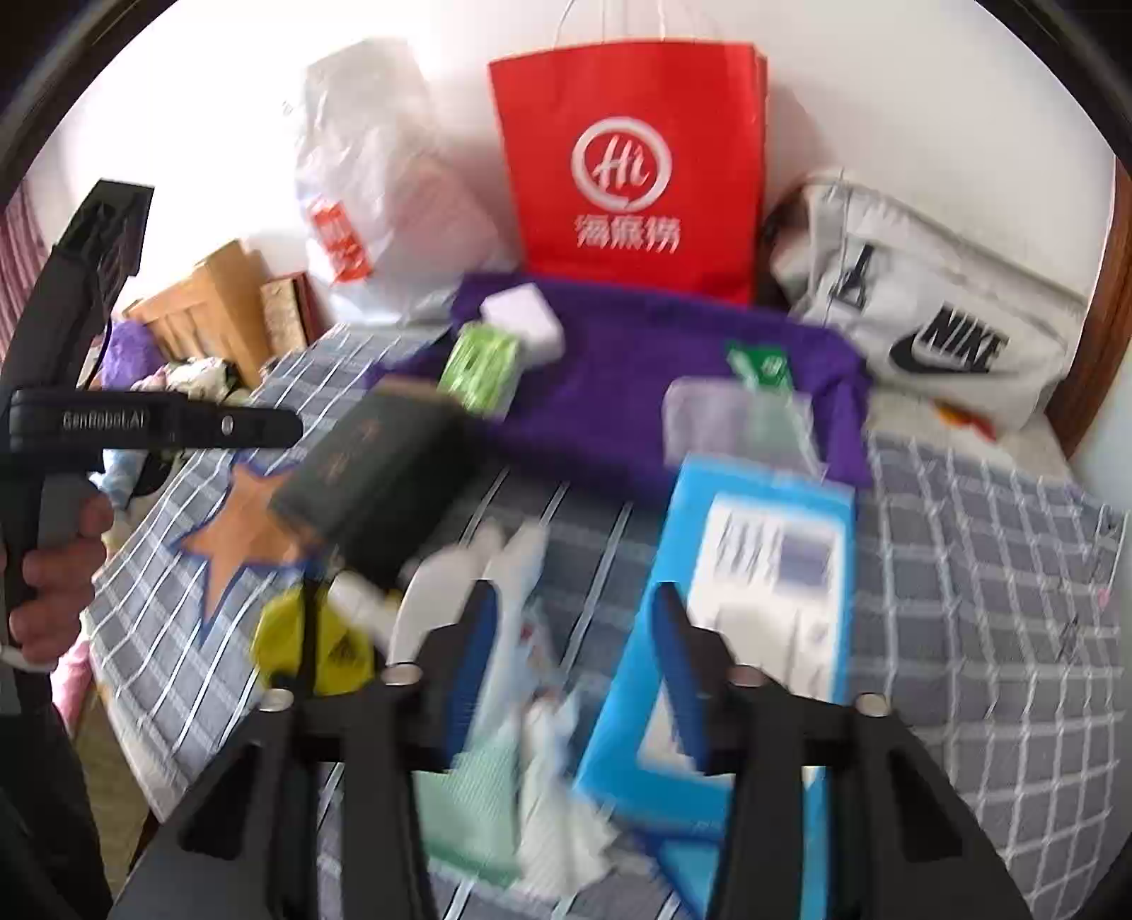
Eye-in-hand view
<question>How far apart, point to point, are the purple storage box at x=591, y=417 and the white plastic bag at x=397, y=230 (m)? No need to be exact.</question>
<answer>It comes to 0.26 m.</answer>
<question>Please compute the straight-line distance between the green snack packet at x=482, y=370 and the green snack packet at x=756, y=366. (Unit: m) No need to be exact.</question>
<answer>About 0.21 m.</answer>
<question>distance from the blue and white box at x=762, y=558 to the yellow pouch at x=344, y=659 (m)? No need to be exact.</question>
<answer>Approximately 0.21 m.</answer>
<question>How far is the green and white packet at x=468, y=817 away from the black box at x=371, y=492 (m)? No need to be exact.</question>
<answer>That's roughly 0.16 m.</answer>
